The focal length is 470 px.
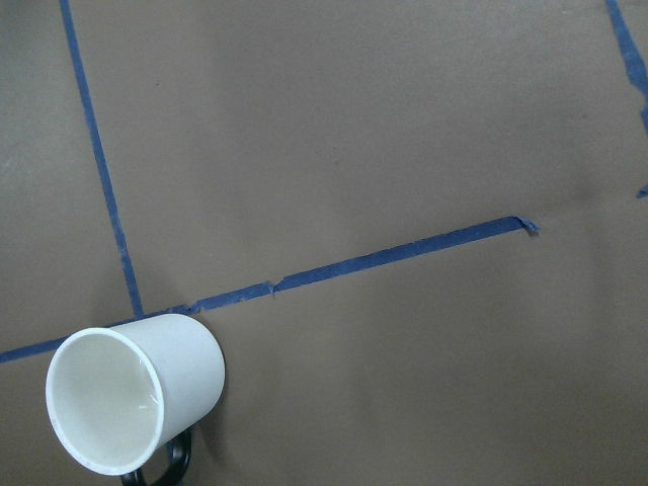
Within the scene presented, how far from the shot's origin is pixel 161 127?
1.261ft

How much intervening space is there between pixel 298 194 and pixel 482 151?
0.132 meters

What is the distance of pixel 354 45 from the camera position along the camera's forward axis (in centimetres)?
33.2

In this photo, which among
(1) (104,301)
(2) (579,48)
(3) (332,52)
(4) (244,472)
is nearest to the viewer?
(2) (579,48)

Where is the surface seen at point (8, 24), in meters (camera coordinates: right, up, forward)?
(-0.297, 0.203, 0.436)

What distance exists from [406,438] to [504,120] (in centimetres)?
22.5

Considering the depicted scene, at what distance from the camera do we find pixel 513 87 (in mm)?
300

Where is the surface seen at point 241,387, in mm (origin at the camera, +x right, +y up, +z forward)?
(-66, -114, 366)

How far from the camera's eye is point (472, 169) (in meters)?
0.309

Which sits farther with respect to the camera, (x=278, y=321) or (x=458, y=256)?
(x=278, y=321)

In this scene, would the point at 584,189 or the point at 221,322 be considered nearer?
the point at 584,189

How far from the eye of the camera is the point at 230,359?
1.211 ft

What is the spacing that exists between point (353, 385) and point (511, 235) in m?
0.151

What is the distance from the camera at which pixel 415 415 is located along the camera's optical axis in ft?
1.064

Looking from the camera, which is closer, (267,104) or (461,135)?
(461,135)

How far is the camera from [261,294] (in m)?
0.359

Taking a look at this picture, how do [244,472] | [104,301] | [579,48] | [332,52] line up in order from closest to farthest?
[579,48], [332,52], [244,472], [104,301]

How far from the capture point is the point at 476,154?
30.8 centimetres

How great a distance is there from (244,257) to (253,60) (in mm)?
151

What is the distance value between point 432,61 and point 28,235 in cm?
38.5

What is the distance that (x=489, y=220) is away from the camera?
0.306 m

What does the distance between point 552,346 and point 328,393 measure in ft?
0.511

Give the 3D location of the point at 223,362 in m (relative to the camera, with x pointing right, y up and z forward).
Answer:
(-0.080, -0.095, 0.367)
